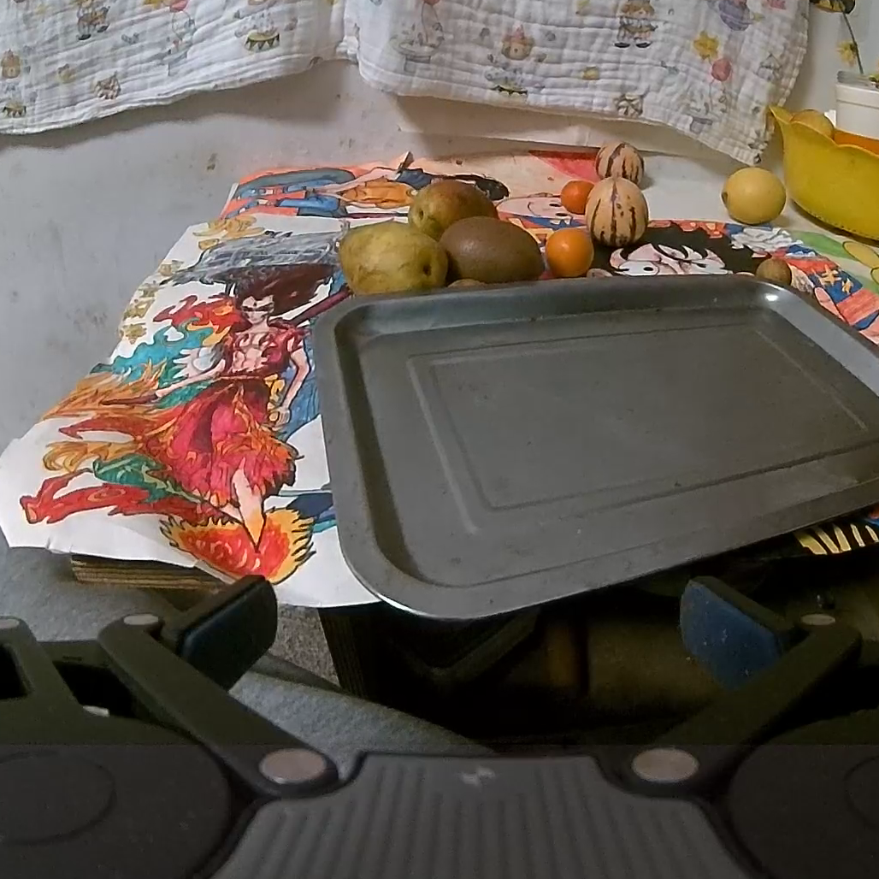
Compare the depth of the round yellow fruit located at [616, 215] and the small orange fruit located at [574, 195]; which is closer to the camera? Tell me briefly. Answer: The round yellow fruit is nearer the lens.
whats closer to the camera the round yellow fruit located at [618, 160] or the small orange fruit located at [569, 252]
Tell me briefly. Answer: The small orange fruit, by the look of it.
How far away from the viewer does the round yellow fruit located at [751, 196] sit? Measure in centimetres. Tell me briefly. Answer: 51.8 cm or so.
